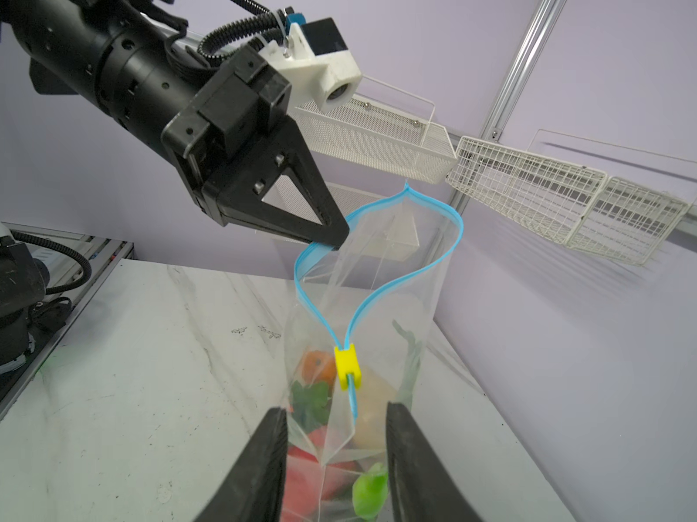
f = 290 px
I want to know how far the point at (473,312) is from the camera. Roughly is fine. around 27 inches
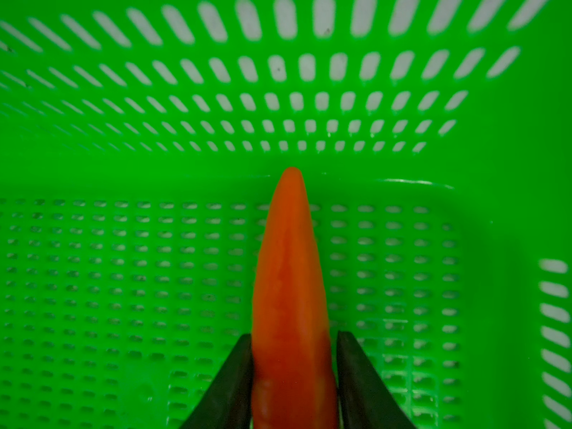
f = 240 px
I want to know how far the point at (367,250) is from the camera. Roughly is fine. around 4 inches
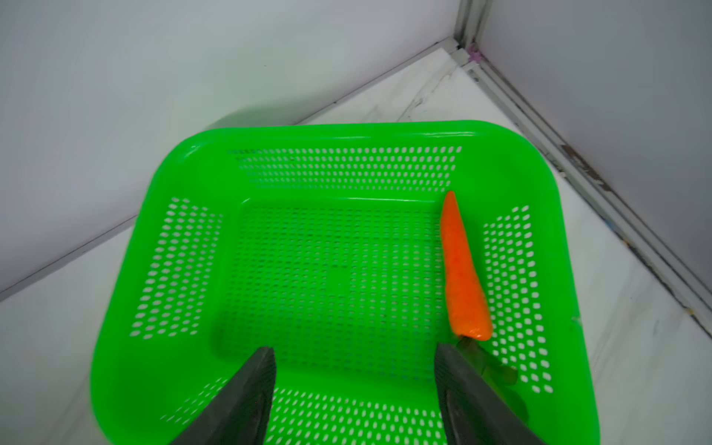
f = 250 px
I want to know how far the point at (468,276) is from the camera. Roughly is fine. around 10 inches
